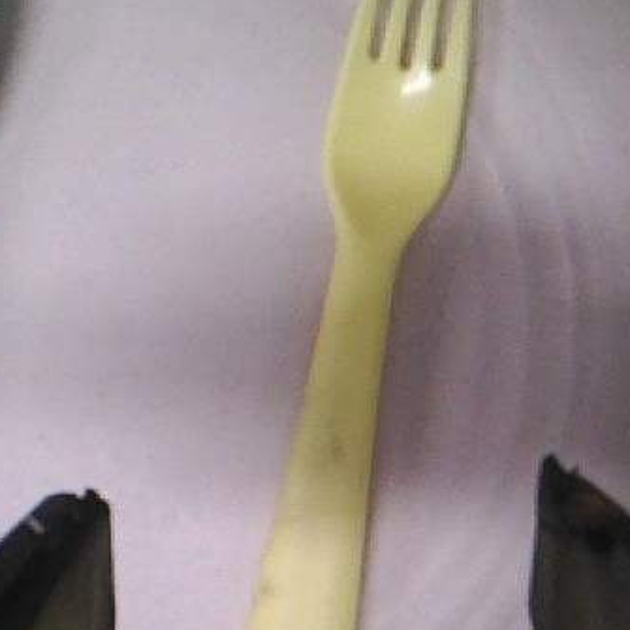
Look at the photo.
how much up/down does the arm need to go, in the gripper frame, to face the fork straight on
I need it in cm. Digits only. Count down as positive.
=> -3.9
Distance the end effector must still advance to draw level with the fork, in cm? Digits only.
=> 7.7
What's the horizontal offset of the fork from the tool tip in this view, in cm? Digits only. Positive means left.
=> -1.4
